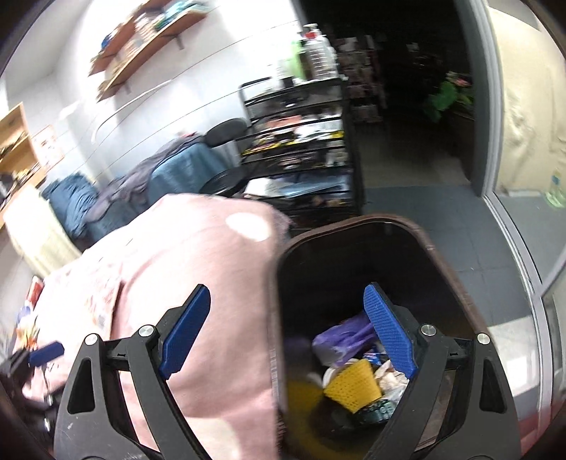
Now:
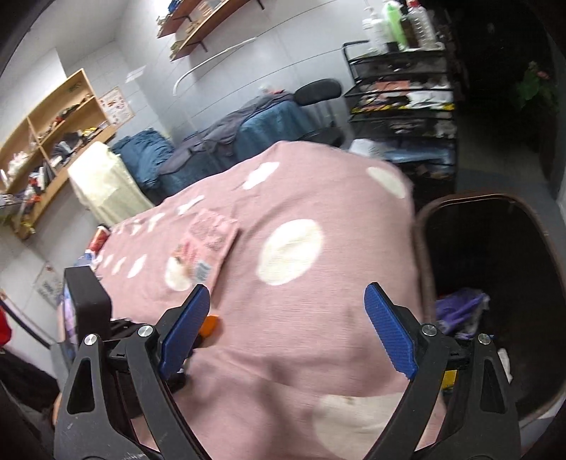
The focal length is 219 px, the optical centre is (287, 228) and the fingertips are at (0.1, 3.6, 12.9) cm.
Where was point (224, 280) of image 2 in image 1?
[116, 327]
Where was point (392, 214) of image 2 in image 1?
[239, 260]
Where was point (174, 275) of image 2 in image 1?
[86, 324]
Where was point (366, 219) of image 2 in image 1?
[206, 270]
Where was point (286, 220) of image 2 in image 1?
[150, 274]
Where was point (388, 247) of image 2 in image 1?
[225, 294]
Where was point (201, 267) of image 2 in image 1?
[100, 317]
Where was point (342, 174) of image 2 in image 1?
[198, 227]
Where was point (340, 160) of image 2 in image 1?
[204, 212]
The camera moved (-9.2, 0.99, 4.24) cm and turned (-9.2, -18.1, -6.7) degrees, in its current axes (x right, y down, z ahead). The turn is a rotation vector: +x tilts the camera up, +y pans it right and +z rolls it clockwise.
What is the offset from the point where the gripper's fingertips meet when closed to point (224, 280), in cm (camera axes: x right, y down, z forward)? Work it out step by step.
In image 1: (116, 327)
Lens distortion: too large to triangulate
Estimated depth ≈ 25.4 cm
Right of the camera ≈ -7.7 cm
Down from the camera ≈ 6.3 cm
From the fingertips = (right, down, depth) − fingertips = (-7.7, 6.3, 25.4) − (0.1, 3.6, 12.9) = (-7.8, 2.7, 12.5) cm
Between the fingers? no
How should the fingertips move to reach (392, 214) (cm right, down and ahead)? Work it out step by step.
In image 1: (239, 260)
Lens distortion: too large to triangulate
Estimated depth ≈ 22.4 cm
Right of the camera ≈ 11.8 cm
Down from the camera ≈ -1.6 cm
From the fingertips = (right, down, depth) − fingertips = (11.8, -1.6, 22.4) − (0.1, 3.6, 12.9) = (11.7, -5.2, 9.5) cm
Between the fingers? no
